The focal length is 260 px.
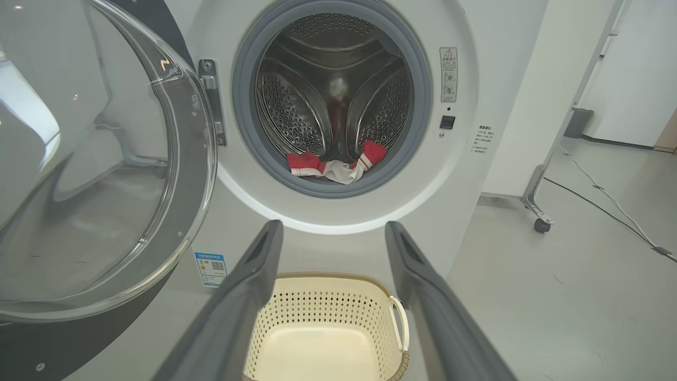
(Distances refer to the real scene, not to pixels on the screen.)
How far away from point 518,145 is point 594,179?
120.1 cm

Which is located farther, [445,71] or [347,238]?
[347,238]

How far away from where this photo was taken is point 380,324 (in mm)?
538

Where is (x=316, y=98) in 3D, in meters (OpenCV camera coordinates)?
(-0.058, -0.301, 0.734)

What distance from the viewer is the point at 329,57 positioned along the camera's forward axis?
673 millimetres

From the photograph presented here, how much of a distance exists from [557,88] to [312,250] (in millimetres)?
1057

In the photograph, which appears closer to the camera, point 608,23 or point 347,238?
point 347,238

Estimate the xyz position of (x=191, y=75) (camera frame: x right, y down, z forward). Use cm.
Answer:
(-14.9, -13.2, 26.0)

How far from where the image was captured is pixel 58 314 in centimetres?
16.4

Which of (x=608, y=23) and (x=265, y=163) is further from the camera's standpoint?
(x=608, y=23)

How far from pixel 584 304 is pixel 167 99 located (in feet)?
3.60

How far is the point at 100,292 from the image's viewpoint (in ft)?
0.69

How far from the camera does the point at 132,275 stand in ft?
0.79

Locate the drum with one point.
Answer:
(296, 106)

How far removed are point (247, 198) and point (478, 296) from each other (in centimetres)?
67.2

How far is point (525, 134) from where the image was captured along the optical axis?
99.8 centimetres

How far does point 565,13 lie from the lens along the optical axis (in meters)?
0.78

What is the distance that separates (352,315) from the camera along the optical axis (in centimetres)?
58.5
